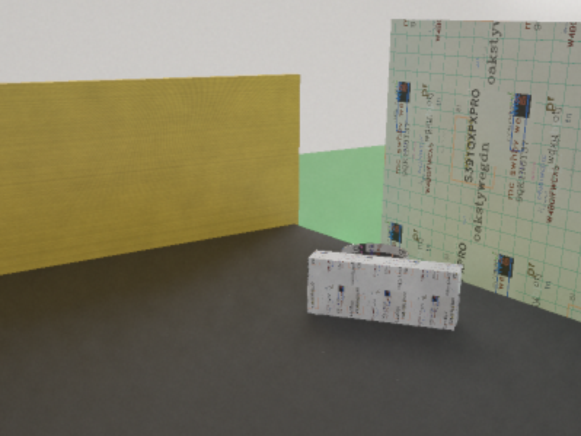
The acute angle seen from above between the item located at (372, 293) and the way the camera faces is 72 degrees.
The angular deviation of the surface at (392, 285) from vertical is 0 degrees.
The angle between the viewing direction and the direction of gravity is 76 degrees.
